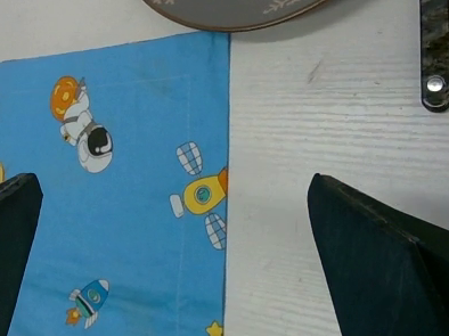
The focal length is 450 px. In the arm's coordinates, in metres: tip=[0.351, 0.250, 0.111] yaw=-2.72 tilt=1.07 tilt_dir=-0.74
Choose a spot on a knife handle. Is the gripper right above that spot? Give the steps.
Knife handle: at (434, 9)
Going straight down, the gripper lands at: (298, 173)
Error right in the image ≈ 0.068 m
Error up in the image ≈ 0.076 m
Image right, in the arm's axes = (cos(yaw), sin(yaw)) = (cos(-2.72), sin(-2.72)) = (-0.912, -0.409)
Image up, in the arm's axes = (-sin(yaw), cos(yaw)) = (0.409, -0.912)
Move = error right × image right + error up × image up = 0.068 × (-0.912, -0.409) + 0.076 × (0.409, -0.912) = (-0.031, -0.097) m
Goal = tip + move = (0.351, 0.250) + (-0.031, -0.097) = (0.320, 0.153) m
Distance to move = √((-0.031)² + (-0.097)²) = 0.102 m
Lined up (within 0.02 m)? 0.102 ≥ 0.02, so no
